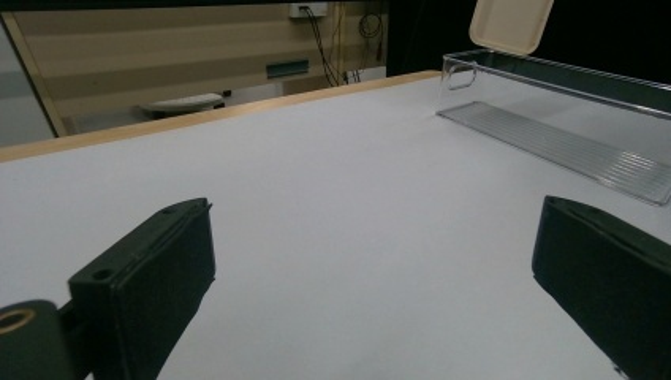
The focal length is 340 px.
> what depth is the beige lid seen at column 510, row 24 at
41.0 cm
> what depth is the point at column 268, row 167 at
32.2 cm
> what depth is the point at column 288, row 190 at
28.9 cm
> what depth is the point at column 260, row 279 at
20.6 cm
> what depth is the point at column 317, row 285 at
20.3 cm
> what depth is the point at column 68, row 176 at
29.8 cm
